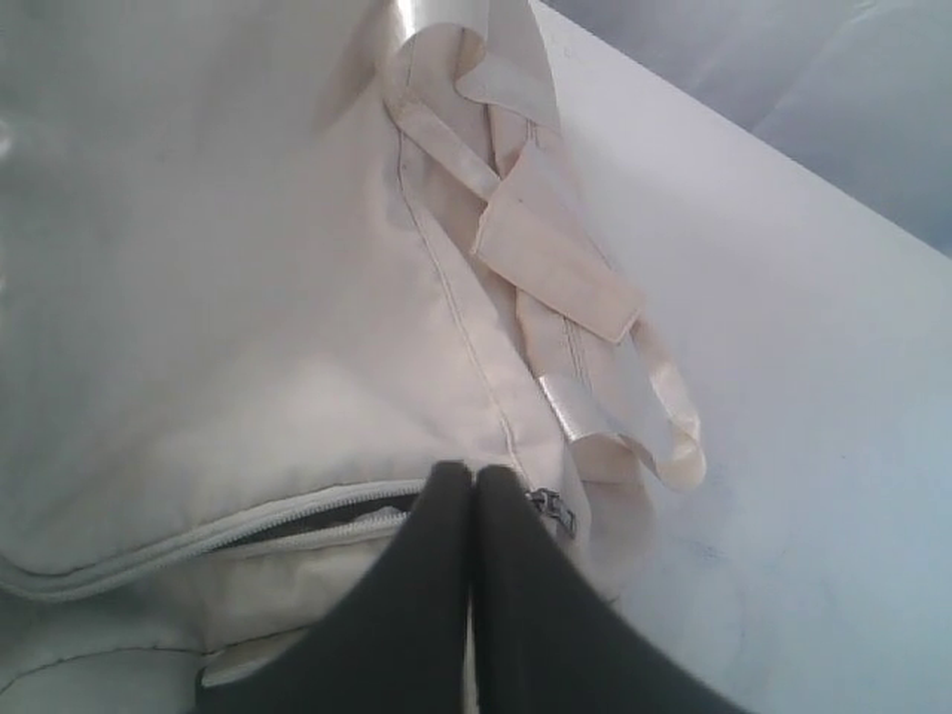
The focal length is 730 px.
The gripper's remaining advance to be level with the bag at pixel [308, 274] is 239 mm.
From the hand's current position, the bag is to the left.
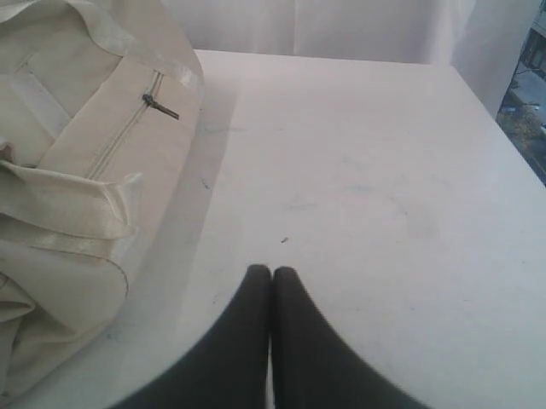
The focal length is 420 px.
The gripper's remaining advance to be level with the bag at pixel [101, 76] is 290 mm.
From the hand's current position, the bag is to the left.
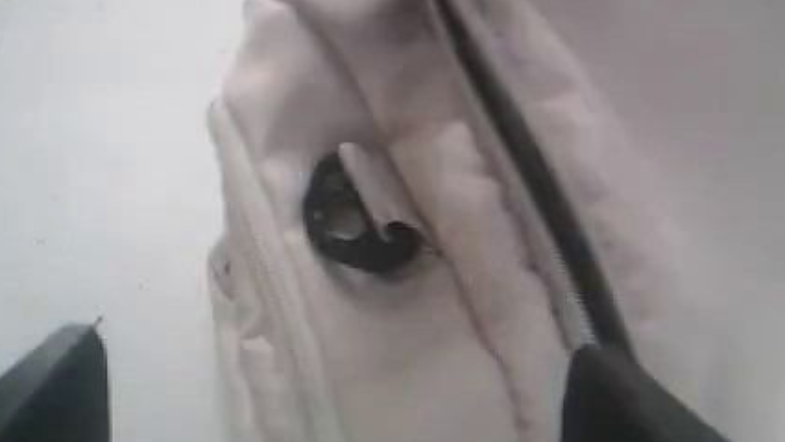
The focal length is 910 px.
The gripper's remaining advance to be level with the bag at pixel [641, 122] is 208 mm.
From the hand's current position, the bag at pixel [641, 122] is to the right.
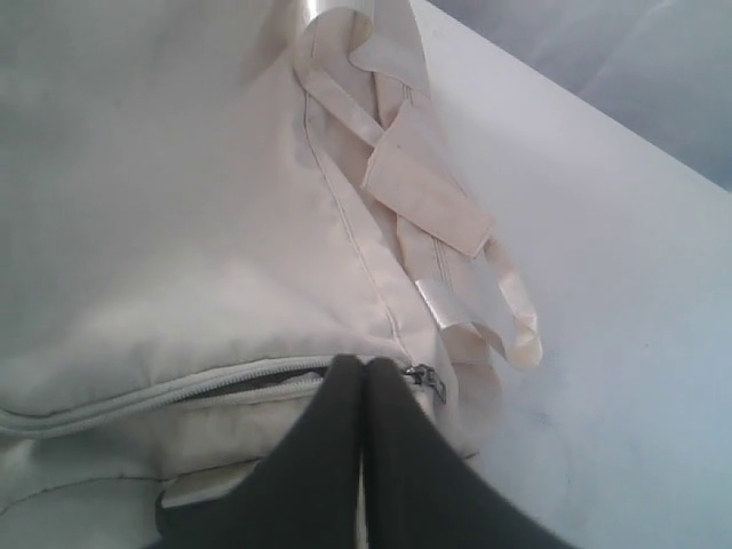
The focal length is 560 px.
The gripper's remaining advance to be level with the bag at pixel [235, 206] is 238 mm.
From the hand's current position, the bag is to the left.
